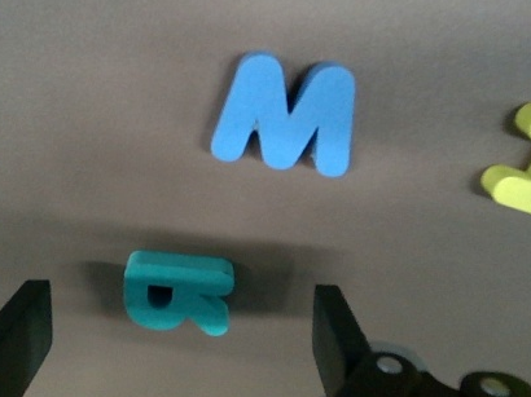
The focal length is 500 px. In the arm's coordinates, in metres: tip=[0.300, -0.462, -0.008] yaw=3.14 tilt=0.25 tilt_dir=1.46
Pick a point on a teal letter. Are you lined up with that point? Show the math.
Teal letter: at (176, 290)
Going straight down, the gripper lands at: (182, 314)
Offset right in the image ≈ -0.001 m
Offset up in the image ≈ 0.013 m
Image right, in the arm's axes = (cos(yaw), sin(yaw)) = (cos(3.14), sin(3.14)) = (-1.000, 0.002)
Image up, in the arm's axes = (-sin(yaw), cos(yaw)) = (-0.002, -1.000)
Move = offset right · image right + offset up · image up = -0.001 · (-1.000, 0.002) + 0.013 · (-0.002, -1.000) = (0.001, -0.013) m
Goal = tip + move = (0.300, -0.462) + (0.001, -0.013) = (0.301, -0.475) m
Distance to move = √(0.001² + (-0.013)²) = 0.013 m
Lined up (within 0.02 m)? 0.013 < 0.02, so yes
